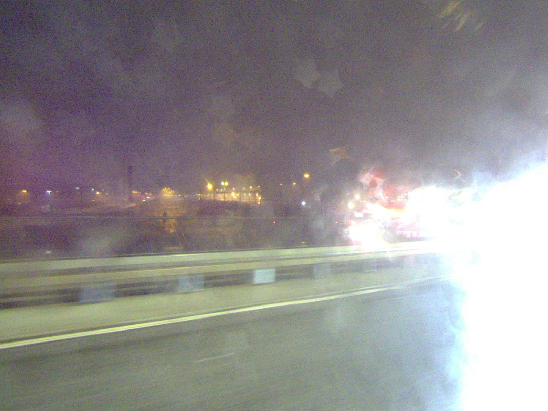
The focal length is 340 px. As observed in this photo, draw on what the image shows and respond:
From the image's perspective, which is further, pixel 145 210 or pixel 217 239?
pixel 217 239

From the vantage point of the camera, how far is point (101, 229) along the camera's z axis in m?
7.51

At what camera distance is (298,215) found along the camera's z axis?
982cm

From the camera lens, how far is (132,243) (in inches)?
305

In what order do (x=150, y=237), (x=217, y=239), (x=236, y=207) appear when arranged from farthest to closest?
(x=236, y=207) → (x=217, y=239) → (x=150, y=237)

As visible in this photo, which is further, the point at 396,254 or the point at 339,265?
the point at 396,254

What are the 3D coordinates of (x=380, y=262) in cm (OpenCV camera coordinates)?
(264, 136, 815)

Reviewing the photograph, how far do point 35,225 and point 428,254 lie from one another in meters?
9.47

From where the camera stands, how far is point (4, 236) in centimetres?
690

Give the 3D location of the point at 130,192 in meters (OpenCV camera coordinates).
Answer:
(-23.26, -2.03, 56.87)

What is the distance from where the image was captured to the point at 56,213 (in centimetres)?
717

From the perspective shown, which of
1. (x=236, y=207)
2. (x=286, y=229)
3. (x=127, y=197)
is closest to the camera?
(x=286, y=229)

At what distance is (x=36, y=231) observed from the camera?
705 centimetres

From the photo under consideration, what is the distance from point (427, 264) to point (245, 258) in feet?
16.5

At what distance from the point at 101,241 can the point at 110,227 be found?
0.39 meters

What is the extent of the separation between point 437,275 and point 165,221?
630cm

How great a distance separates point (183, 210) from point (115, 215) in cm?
146

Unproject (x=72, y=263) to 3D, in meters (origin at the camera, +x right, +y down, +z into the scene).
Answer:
(-2.65, 0.74, 4.66)

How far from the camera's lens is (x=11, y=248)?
272 inches

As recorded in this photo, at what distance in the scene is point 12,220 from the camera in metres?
6.95

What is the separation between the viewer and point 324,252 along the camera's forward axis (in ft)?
21.6

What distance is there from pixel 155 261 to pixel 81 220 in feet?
10.2

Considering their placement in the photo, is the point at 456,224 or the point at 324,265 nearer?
the point at 324,265
